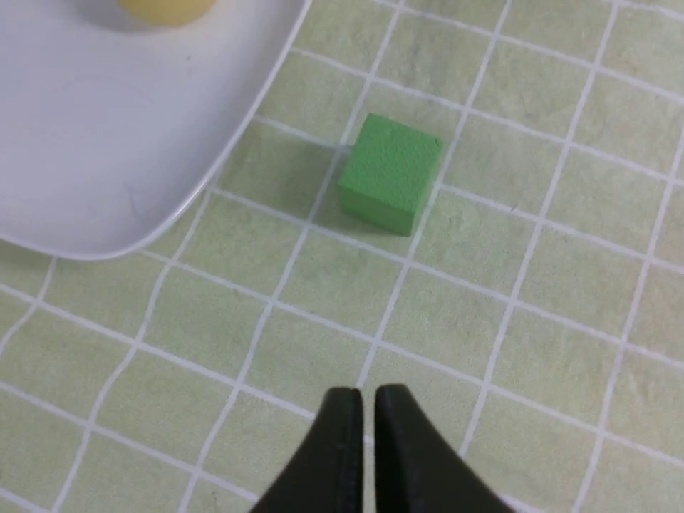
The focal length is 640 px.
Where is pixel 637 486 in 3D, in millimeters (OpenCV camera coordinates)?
(118, 92, 258)

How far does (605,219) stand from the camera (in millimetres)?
290

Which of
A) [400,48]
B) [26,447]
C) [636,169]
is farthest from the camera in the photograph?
[400,48]

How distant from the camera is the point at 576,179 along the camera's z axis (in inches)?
11.65

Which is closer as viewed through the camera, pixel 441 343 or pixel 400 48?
pixel 441 343

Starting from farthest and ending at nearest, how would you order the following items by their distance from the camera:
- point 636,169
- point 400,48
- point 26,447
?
point 400,48 > point 636,169 > point 26,447

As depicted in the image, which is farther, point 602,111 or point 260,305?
point 602,111

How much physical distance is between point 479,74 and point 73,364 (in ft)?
0.746

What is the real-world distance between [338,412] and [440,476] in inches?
0.91

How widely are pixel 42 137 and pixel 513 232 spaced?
0.222m

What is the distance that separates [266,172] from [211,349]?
0.278ft

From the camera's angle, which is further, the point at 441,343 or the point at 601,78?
the point at 601,78

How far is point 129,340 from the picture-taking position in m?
0.280

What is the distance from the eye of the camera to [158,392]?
0.896 ft

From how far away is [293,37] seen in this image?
299 millimetres

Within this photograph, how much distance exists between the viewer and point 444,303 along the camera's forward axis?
0.922 ft

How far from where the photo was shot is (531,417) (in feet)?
0.874

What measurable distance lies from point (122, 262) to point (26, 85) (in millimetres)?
103

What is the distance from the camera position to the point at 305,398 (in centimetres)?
27.1

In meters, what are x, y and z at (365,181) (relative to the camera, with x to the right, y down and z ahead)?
(0.009, -0.030, 0.261)

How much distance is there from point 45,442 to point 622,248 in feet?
0.854

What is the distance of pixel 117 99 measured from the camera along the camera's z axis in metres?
0.309

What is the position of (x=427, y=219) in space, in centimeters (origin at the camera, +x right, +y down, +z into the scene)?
(3.9, -1.7, 29.2)
